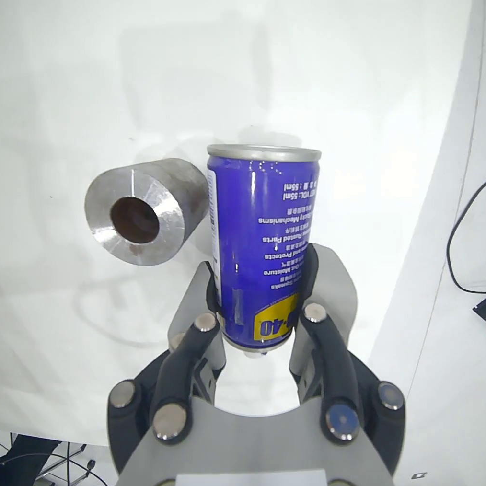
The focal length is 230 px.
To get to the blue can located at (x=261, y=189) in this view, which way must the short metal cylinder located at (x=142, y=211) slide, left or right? right
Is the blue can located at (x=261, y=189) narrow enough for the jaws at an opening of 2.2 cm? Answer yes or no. No
